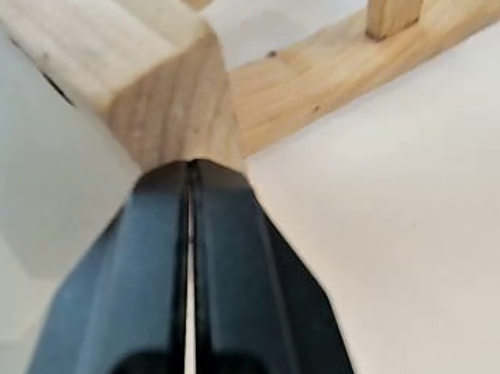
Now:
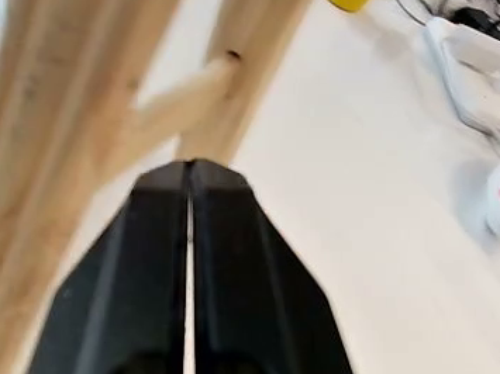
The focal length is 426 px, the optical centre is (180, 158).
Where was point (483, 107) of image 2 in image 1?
out of view
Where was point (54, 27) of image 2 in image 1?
moved
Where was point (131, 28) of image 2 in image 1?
moved
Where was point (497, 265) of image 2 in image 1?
out of view
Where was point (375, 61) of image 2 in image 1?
out of view
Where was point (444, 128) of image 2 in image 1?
out of view
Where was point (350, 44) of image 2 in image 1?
out of view
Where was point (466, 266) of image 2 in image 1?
out of view
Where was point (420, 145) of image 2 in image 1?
out of view
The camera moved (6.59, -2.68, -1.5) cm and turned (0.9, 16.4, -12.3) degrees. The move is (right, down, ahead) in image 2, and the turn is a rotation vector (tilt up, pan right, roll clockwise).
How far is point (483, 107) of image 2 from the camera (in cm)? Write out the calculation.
Match in image 1: out of view, so can't triangulate
Estimated depth ~ 51.7 cm
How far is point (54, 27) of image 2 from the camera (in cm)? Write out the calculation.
Match in image 1: it moved, so can't triangulate
Estimated depth ~ 9.0 cm
